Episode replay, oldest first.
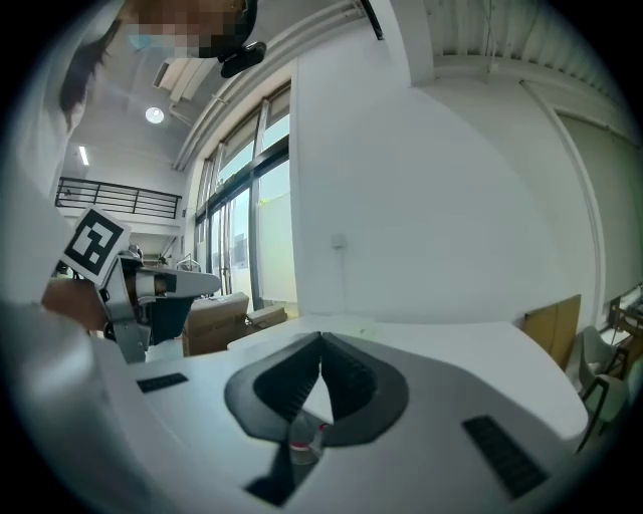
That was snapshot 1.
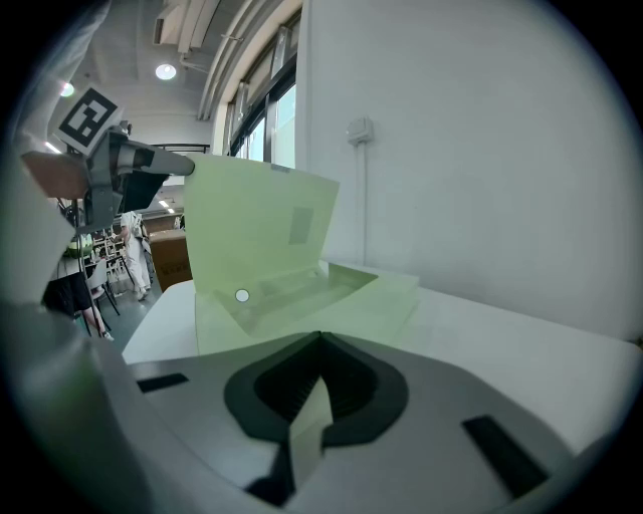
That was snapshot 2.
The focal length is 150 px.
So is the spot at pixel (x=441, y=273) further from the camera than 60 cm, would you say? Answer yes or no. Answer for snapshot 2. no
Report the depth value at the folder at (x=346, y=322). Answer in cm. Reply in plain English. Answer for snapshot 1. Its depth is about 66.5 cm.
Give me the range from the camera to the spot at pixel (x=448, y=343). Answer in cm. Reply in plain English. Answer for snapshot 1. The spot at pixel (x=448, y=343) sits about 42.0 cm away.
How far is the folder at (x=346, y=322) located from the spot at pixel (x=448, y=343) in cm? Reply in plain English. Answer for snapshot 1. Close to 43.6 cm.
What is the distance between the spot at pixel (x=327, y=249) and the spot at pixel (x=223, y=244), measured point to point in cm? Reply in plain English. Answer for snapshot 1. Around 212.5 cm.
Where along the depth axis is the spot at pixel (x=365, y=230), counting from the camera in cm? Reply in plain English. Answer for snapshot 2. The spot at pixel (x=365, y=230) sits about 51.4 cm away.
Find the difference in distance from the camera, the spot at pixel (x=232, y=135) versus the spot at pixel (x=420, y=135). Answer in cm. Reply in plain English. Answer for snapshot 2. That's about 178.7 cm.
